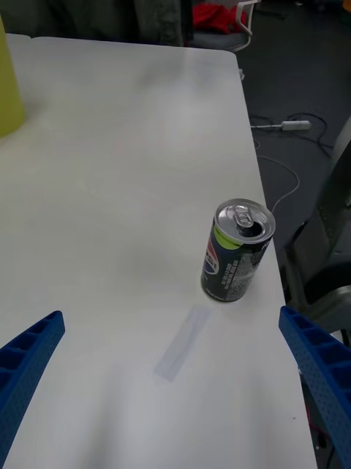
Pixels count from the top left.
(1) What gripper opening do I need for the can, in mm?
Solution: 49
